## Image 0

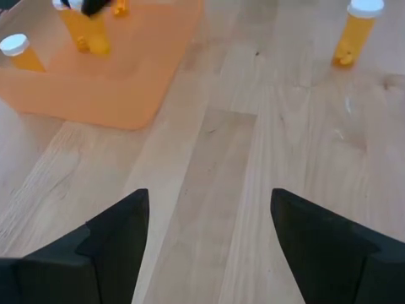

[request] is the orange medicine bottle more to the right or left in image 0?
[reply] Right
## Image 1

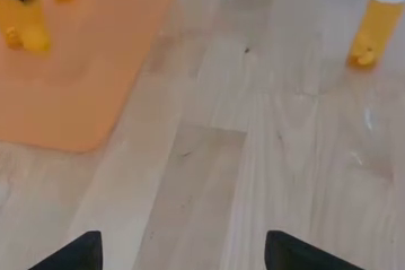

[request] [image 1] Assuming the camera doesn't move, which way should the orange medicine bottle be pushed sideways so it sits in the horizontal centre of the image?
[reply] Left
